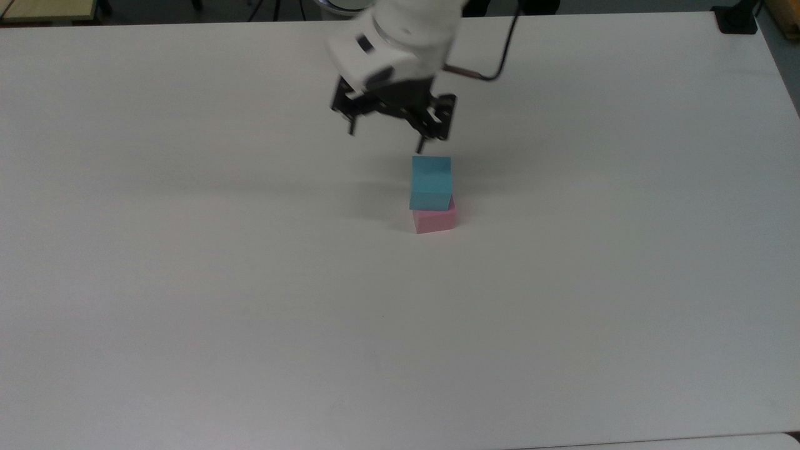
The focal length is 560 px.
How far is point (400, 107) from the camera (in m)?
0.652
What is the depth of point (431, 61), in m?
0.557
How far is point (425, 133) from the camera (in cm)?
69.4
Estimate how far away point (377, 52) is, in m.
0.536
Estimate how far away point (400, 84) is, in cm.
59.2
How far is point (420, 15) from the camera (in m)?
0.504
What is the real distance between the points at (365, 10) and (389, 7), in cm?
4.9
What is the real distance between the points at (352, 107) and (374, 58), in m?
0.163
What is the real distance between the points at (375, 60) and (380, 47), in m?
0.014
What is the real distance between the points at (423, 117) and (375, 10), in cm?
17.4
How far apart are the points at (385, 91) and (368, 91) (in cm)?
4.9
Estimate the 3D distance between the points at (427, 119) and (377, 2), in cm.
19.7
